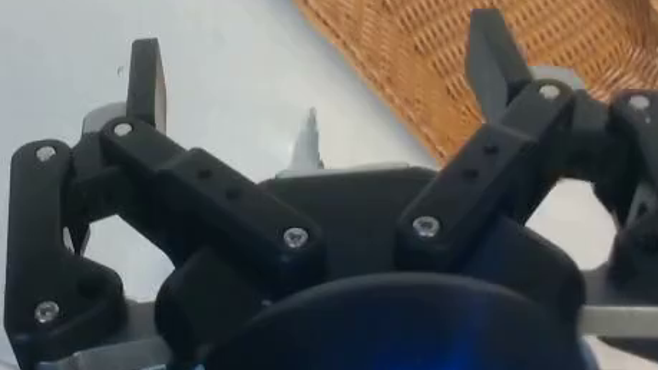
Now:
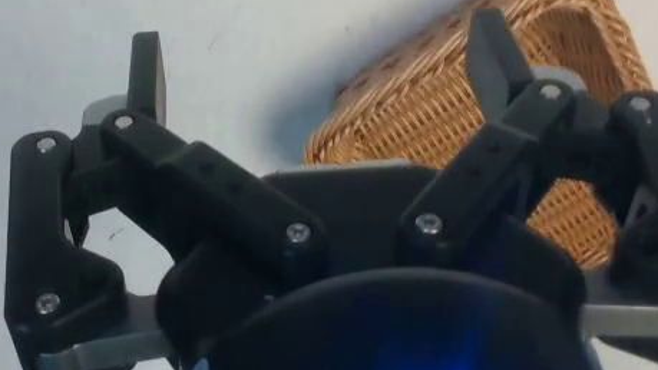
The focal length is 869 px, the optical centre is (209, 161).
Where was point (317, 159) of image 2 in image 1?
out of view
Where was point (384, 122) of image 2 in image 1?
out of view
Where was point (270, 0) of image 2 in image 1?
out of view
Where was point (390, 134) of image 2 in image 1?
out of view
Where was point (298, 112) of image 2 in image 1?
out of view
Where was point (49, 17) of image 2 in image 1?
out of view
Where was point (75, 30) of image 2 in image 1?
out of view
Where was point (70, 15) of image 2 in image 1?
out of view
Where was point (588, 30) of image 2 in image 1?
out of view
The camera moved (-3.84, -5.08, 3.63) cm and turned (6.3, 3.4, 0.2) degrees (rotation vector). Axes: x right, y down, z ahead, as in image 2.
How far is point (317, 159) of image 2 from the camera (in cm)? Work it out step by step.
Same point in image 1: out of view, so can't triangulate
Depth ≈ 51.4 cm
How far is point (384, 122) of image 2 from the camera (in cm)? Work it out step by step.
Same point in image 1: out of view, so can't triangulate
Depth ≈ 56.6 cm
